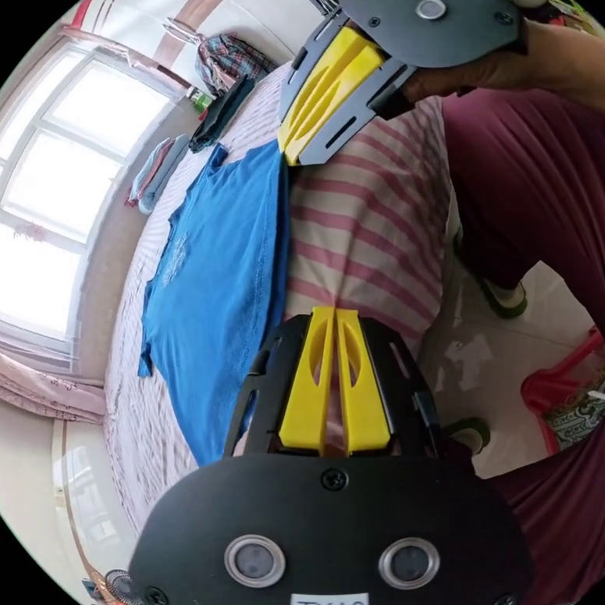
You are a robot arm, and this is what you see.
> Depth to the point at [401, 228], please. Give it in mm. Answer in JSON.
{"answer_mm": 253}
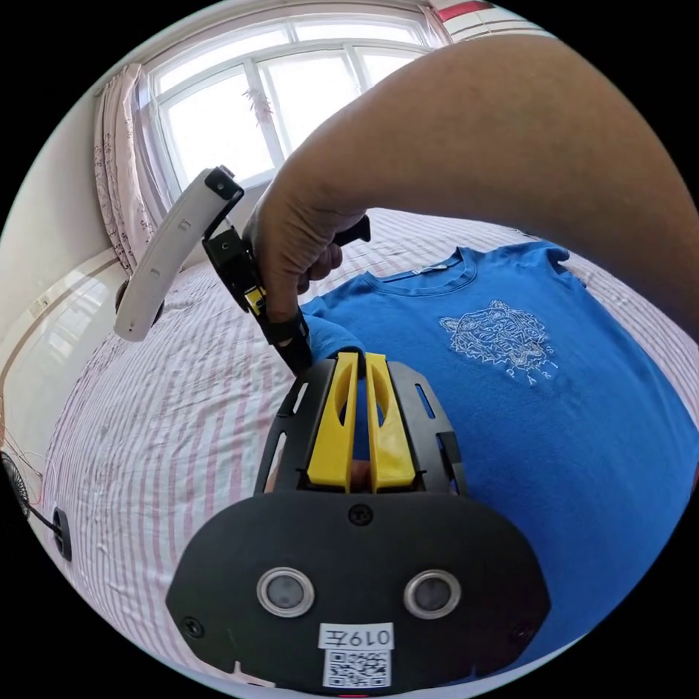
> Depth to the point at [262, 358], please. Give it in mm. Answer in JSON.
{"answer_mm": 358}
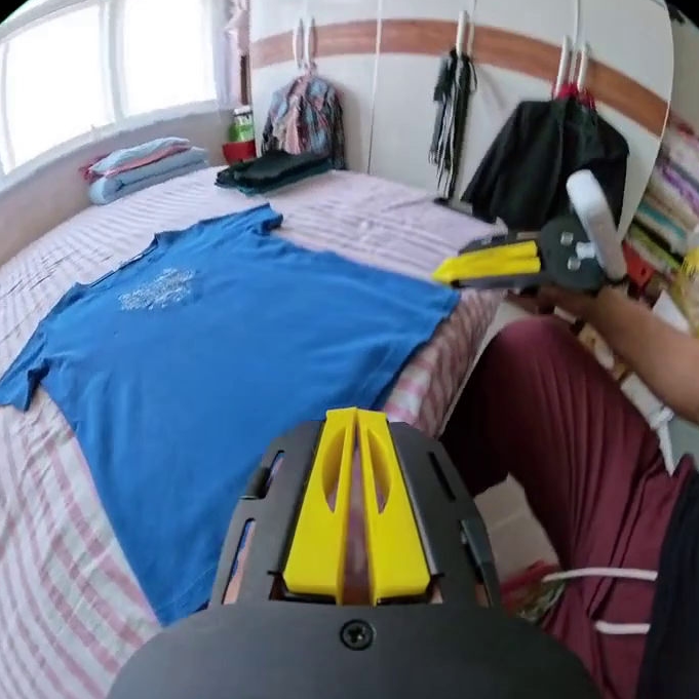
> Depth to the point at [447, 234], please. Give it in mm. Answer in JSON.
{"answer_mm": 697}
